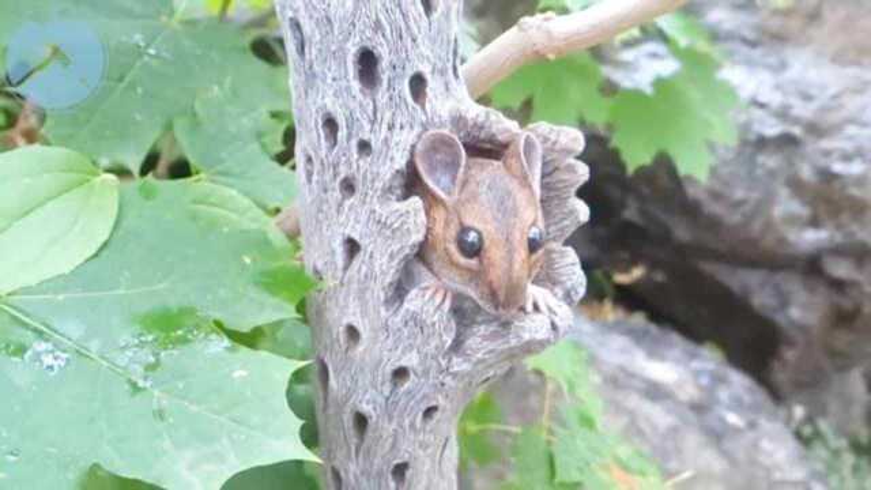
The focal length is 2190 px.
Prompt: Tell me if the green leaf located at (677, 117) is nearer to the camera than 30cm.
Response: no

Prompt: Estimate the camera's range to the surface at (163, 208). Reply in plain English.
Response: The range from the camera to the surface at (163, 208) is 44.4cm.

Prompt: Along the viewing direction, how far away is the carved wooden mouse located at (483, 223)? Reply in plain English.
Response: The carved wooden mouse located at (483, 223) lies at roughly 43.4cm from the camera.

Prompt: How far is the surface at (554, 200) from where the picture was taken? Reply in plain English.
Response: The surface at (554, 200) is at a depth of 45.6cm.

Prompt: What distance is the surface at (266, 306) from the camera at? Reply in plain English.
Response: From the viewpoint of this photo, the surface at (266, 306) is 43.6cm away.

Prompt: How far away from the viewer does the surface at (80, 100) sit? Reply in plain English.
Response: The surface at (80, 100) has a depth from the camera of 48.6cm.

